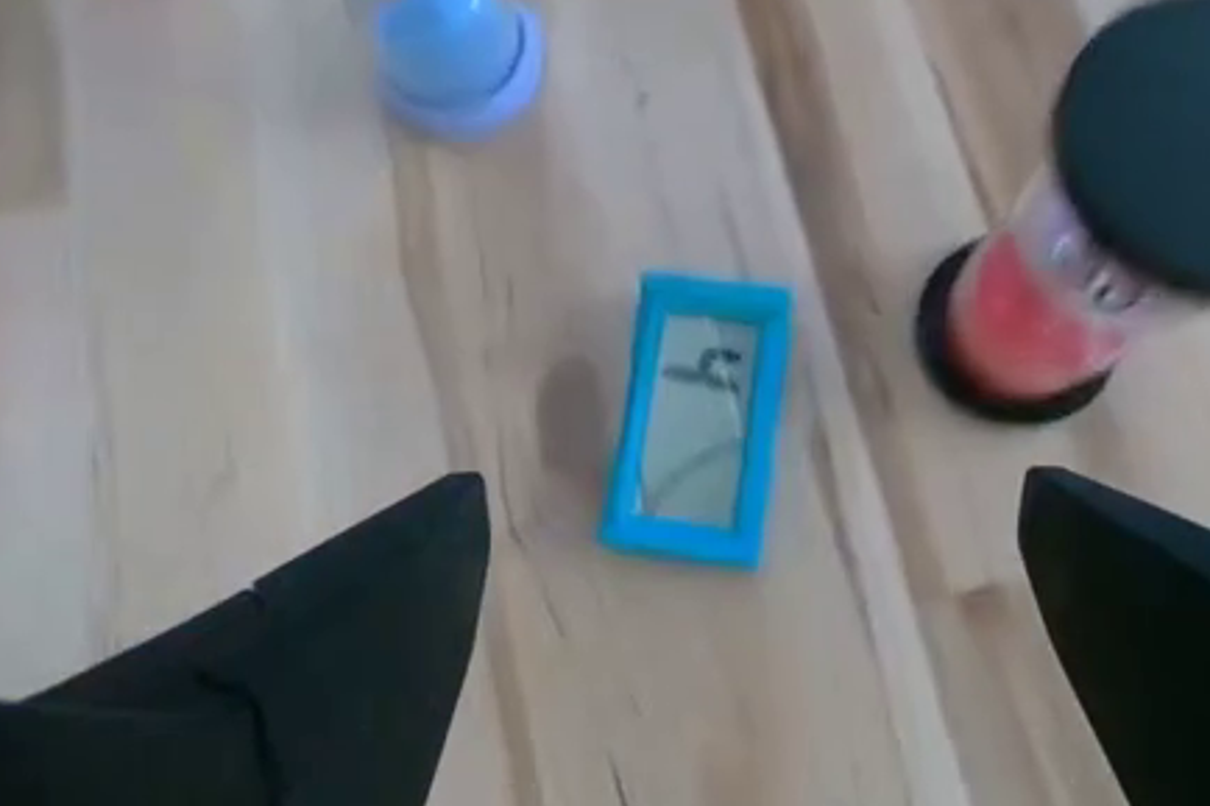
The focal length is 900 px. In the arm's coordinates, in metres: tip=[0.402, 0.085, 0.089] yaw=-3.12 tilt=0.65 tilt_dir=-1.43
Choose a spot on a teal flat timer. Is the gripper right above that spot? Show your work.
Teal flat timer: at (695, 453)
Spot straight below the gripper: (777, 552)
Gap right in the picture ≈ -0.018 m
Gap up in the picture ≈ 0.020 m
Picture right, in the arm's axes = (cos(yaw), sin(yaw)) = (cos(-3.12), sin(-3.12)) = (-1.000, -0.022)
Picture up, in the arm's axes = (-sin(yaw), cos(yaw)) = (0.022, -1.000)
Move = gap right * picture right + gap up * picture up = -0.018 * (-1.000, -0.022) + 0.020 * (0.022, -1.000) = (0.018, -0.020) m
New position = tip + move = (0.402, 0.085) + (0.018, -0.020) = (0.420, 0.065) m
Distance to move = sqrt(0.018^2 + (-0.020)^2) = 0.027 m
Lined up (within 0.02 m)? 0.027 >= 0.02, so no
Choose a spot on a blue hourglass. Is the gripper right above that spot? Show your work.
Blue hourglass: at (450, 26)
Spot straight below the gripper: (777, 552)
Gap right in the picture ≈ -0.071 m
Gap up in the picture ≈ 0.117 m
Picture right, in the arm's axes = (cos(yaw), sin(yaw)) = (cos(-3.12), sin(-3.12)) = (-1.000, -0.022)
Picture up, in the arm's axes = (-sin(yaw), cos(yaw)) = (0.022, -1.000)
Move = gap right * picture right + gap up * picture up = -0.071 * (-1.000, -0.022) + 0.117 * (0.022, -1.000) = (0.074, -0.115) m
New position = tip + move = (0.402, 0.085) + (0.074, -0.115) = (0.476, -0.030) m
Distance to move = sqrt(0.074^2 + (-0.115)^2) = 0.137 m
Lined up (within 0.02 m)? 0.137 >= 0.02, so no
